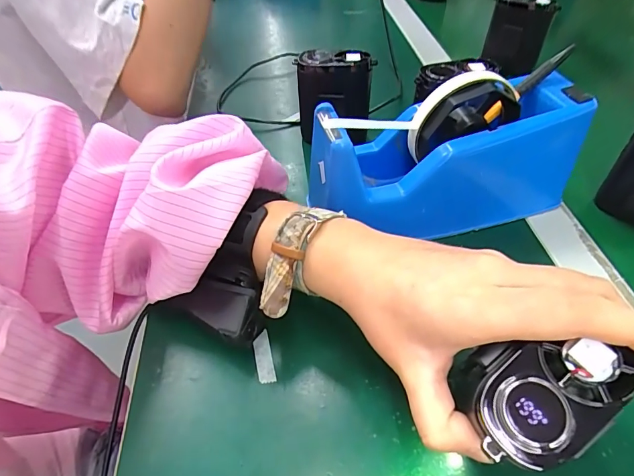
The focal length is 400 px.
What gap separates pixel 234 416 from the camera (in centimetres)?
23.3

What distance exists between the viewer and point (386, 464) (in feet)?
0.699

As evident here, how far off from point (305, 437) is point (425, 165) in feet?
0.625

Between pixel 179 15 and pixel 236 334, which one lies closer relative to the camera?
pixel 236 334

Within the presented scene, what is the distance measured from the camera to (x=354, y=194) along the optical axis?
281 millimetres

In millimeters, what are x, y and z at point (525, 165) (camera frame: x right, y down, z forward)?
(158, -55, 305)

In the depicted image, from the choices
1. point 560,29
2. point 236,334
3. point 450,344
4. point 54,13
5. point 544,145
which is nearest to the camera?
point 450,344

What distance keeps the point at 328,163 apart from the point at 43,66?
0.403 m

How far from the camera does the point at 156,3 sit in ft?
1.421

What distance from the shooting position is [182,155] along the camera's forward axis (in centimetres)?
23.0

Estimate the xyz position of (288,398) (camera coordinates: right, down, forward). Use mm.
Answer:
(-17, 95, 239)

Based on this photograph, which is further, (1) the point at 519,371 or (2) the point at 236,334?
(2) the point at 236,334

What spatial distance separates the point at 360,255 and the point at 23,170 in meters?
0.179

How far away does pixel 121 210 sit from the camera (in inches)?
9.36

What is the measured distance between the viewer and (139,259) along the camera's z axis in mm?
273

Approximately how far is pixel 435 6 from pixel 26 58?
0.700 m

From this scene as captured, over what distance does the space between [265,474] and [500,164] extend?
257 millimetres

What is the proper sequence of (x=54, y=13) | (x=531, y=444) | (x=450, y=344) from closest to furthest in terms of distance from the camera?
1. (x=531, y=444)
2. (x=450, y=344)
3. (x=54, y=13)

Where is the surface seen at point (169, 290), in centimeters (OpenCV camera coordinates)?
(-8.7, 3.1, 23.8)

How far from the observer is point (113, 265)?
0.797ft

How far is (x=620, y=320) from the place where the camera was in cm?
14.2

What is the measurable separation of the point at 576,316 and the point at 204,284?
19.0 cm

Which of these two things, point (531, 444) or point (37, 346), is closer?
point (531, 444)
